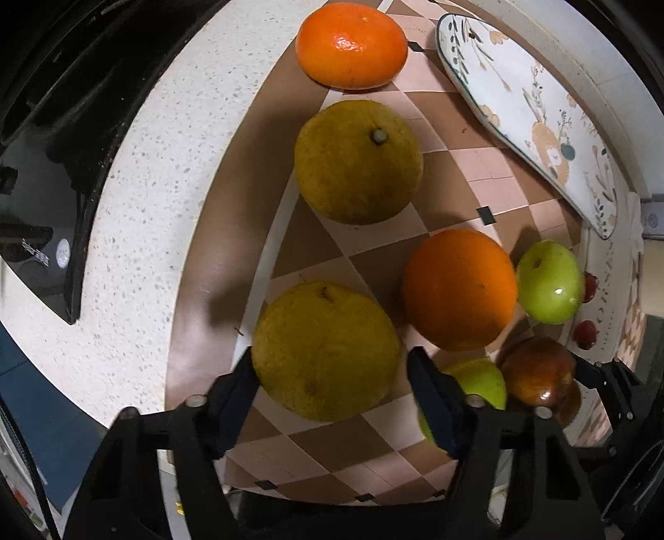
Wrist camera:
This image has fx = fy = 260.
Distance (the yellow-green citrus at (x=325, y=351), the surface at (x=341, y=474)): 101 millimeters
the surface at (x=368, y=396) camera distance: 87 millimeters
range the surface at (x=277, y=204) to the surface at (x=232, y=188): 21 millimeters
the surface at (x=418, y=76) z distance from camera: 105 millimeters
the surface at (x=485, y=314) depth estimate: 81 millimeters
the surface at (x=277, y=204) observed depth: 103 millimeters
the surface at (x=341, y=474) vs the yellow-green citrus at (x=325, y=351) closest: the yellow-green citrus at (x=325, y=351)
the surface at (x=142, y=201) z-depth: 93 millimeters
